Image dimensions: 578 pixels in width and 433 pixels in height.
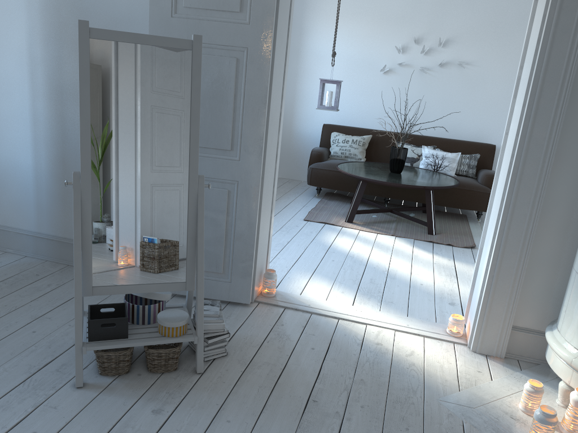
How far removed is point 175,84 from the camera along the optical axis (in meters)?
2.14

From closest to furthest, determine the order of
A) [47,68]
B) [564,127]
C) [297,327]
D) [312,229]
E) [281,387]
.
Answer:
[281,387], [564,127], [297,327], [47,68], [312,229]

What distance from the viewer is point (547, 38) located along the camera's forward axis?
7.63 ft

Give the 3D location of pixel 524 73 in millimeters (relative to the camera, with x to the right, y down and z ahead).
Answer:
(1202, -781, 2558)

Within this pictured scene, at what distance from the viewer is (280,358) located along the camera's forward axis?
2525 mm

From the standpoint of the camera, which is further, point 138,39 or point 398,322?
point 398,322

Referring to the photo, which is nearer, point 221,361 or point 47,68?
point 221,361

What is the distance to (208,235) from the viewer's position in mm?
2941

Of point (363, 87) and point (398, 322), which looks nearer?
point (398, 322)

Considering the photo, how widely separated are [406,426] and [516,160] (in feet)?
4.54

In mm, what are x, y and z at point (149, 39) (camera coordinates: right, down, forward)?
(-573, -769, 2061)

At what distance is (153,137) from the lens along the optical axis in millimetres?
2155

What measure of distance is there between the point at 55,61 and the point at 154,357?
6.47 ft

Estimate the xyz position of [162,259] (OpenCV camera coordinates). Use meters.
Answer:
(-0.58, 0.15, 2.28)

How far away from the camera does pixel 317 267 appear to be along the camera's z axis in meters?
3.84

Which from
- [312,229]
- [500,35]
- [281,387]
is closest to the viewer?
[281,387]

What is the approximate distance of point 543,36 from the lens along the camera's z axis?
91.7 inches

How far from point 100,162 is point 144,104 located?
31 centimetres

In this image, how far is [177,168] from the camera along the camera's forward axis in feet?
7.27

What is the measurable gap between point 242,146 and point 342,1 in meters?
4.32

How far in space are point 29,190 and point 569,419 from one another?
3351 millimetres

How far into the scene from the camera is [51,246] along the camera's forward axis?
3405 mm

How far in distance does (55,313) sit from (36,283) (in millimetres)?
441
